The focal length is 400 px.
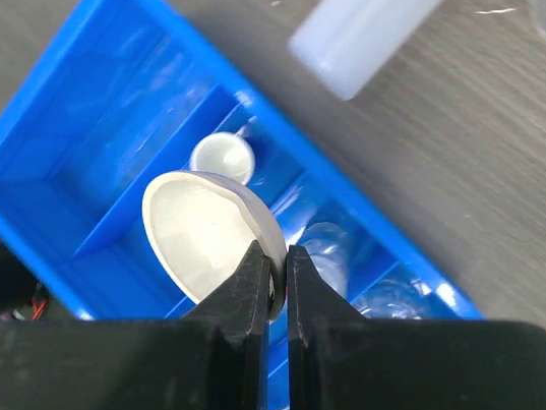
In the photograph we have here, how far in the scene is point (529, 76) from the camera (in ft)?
0.896

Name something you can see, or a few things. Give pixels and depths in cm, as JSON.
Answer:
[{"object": "white round dish", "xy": [208, 231], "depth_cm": 15.3}]

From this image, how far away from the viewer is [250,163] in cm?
28.2

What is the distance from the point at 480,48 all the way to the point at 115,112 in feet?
0.956

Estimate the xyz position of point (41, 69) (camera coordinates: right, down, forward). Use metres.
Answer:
(-0.150, -0.087, 0.260)

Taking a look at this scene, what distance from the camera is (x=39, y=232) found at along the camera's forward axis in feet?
0.997

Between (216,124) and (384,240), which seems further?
(216,124)

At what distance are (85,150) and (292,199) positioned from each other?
0.188 metres

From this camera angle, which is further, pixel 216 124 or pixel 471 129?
pixel 216 124

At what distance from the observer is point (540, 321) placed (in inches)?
11.61

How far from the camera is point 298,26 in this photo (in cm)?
30.3

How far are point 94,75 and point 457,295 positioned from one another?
0.289 m

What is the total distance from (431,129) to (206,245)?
0.211 m

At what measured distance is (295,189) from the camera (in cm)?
31.8

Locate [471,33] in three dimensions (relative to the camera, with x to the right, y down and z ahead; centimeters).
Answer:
(14.2, -12.3, 27.7)

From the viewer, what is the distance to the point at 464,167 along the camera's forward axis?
11.46 inches

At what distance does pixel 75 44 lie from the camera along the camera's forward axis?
10.14 inches

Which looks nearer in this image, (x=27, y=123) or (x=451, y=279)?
(x=27, y=123)
